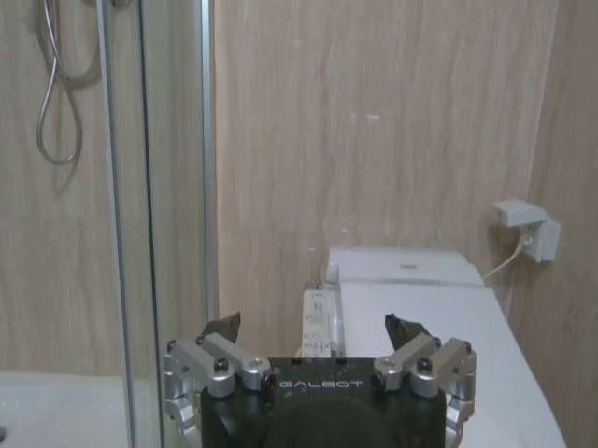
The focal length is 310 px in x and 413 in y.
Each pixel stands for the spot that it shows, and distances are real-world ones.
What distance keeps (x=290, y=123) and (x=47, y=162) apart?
2.768 ft

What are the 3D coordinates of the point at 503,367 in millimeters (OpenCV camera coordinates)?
(449, 234, 679)

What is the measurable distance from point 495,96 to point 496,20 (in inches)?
6.77

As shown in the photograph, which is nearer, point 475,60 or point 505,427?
point 505,427

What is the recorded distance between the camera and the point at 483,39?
3.115 feet

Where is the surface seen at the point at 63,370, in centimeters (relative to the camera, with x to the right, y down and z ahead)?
(-92.5, 40.9, 116.3)

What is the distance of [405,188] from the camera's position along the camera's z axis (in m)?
1.030

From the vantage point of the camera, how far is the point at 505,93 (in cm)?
98.2

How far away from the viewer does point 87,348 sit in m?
1.153

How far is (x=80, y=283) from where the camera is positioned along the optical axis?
3.691 ft

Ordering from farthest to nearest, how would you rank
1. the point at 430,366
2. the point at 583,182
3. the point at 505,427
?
the point at 583,182 > the point at 505,427 > the point at 430,366

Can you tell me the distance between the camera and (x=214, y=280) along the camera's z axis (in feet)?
3.465

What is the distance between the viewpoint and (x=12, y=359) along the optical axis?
3.776 ft

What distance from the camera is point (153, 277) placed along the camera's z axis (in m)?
0.678

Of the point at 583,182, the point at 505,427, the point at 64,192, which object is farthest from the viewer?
the point at 64,192

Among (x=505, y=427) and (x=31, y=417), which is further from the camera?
(x=31, y=417)

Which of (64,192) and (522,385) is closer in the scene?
(522,385)

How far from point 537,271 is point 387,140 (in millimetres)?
609

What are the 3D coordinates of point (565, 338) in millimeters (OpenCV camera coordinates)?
(772, 242, 889)

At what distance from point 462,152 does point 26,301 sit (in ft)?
5.289

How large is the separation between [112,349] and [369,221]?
40.18 inches

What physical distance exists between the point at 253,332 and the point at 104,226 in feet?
2.001

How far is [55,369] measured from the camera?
1.162m
